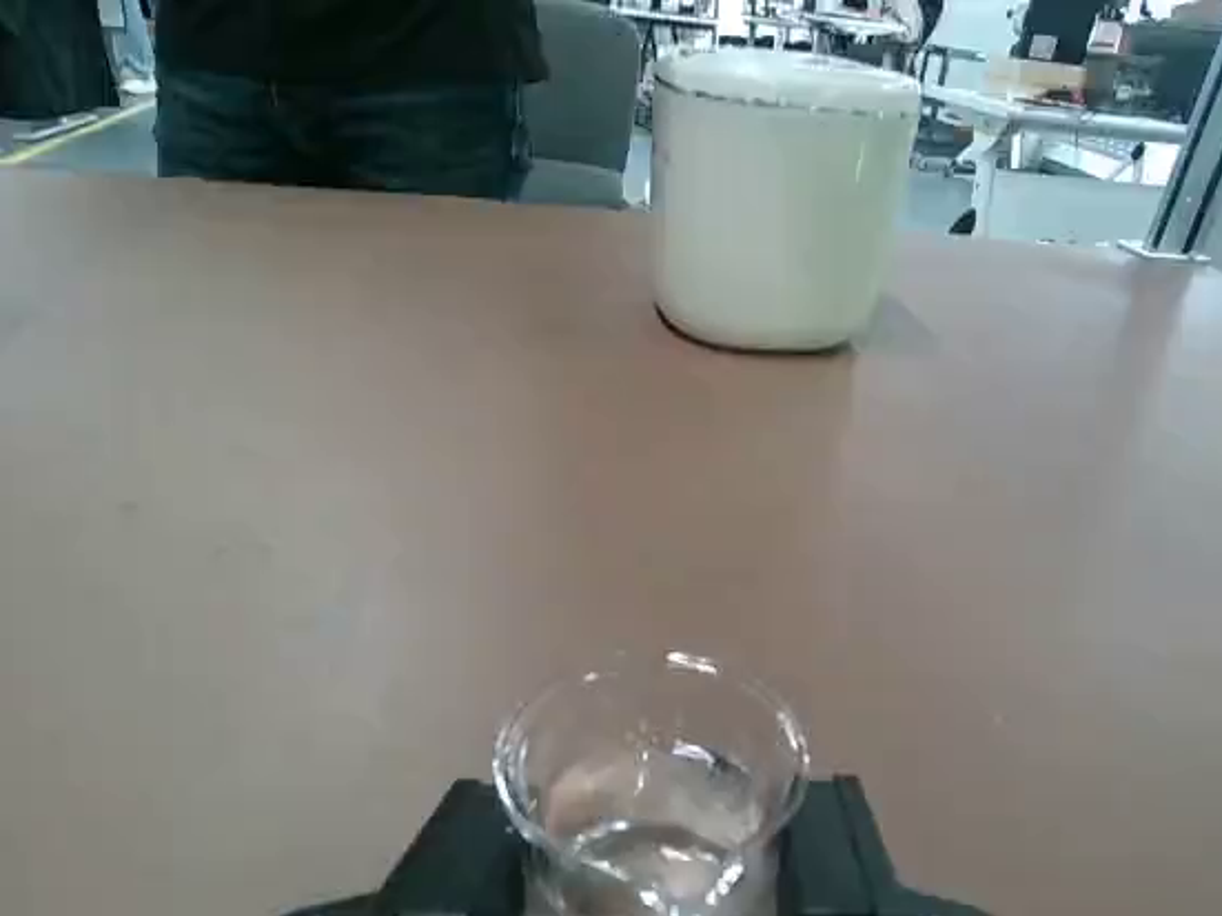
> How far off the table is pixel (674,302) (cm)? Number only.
1.8
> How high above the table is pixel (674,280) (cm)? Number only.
3.0
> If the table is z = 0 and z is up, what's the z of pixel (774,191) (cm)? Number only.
8.6
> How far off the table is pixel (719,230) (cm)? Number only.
6.3
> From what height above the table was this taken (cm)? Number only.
16.6
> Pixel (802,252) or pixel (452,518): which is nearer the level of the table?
pixel (452,518)
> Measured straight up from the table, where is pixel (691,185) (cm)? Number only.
8.1
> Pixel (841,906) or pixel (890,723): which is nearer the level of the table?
pixel (890,723)
